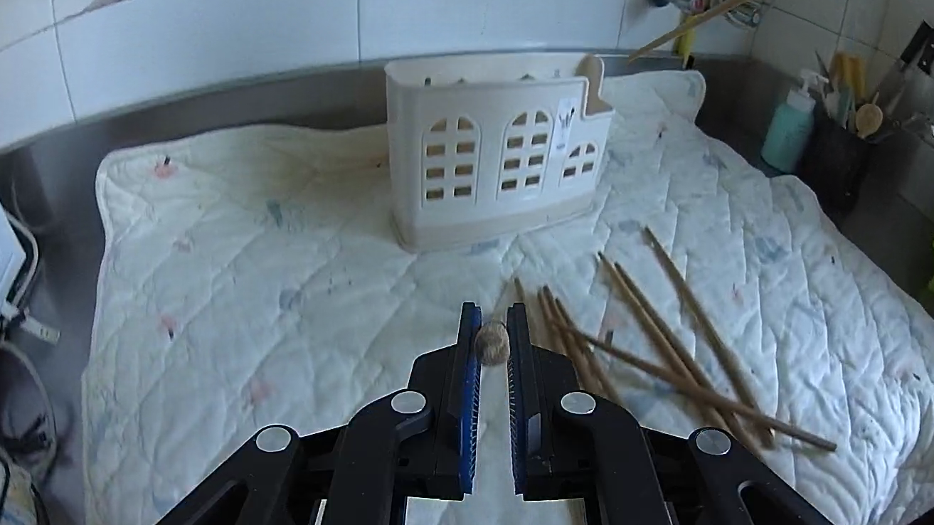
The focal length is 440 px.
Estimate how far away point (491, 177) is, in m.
0.345
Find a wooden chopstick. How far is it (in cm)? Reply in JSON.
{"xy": [668, 263], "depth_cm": 36.6}
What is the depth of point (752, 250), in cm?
38.9
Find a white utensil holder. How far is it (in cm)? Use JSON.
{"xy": [498, 141], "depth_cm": 32.7}
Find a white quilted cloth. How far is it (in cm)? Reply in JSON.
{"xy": [261, 292], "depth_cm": 29.9}
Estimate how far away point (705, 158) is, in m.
0.547
